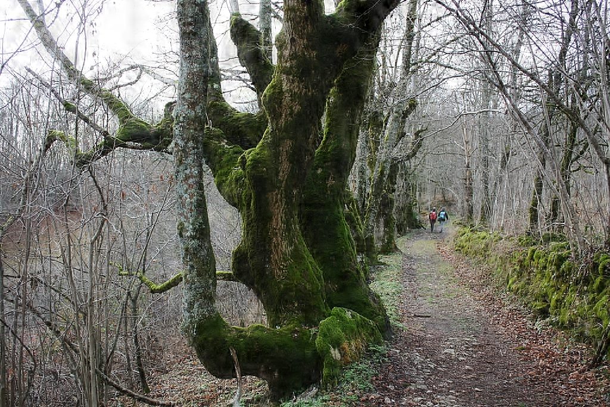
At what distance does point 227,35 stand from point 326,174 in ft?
15.9

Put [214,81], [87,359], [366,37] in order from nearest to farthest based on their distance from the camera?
[87,359] → [366,37] → [214,81]

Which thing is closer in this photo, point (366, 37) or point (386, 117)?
point (366, 37)

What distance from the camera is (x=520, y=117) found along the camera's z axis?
6.95 meters

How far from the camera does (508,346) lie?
7.36 m

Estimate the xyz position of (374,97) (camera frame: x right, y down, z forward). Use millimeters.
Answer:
(2487, -3799, 14930)

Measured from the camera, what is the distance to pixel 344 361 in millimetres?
5406

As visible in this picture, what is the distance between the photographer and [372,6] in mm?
5910

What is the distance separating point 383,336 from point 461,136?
19948 mm

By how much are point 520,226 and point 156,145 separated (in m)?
10.5

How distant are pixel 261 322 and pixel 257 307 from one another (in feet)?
5.47

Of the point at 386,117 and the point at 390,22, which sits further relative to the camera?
the point at 386,117

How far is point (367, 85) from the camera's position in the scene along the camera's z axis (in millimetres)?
7371

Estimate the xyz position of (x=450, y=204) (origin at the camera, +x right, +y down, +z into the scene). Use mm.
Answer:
(16199, 133, 46531)

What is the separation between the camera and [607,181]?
5957 millimetres

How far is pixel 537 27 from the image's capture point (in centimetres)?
673

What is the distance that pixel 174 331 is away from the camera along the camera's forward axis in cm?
1145

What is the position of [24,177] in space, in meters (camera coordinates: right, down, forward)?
(-3.25, -0.30, 4.82)

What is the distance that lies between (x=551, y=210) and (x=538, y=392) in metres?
5.28

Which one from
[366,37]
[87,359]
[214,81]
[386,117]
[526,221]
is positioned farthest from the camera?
[386,117]

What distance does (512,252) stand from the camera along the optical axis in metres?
11.3

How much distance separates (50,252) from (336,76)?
437cm

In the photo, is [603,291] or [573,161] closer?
[603,291]
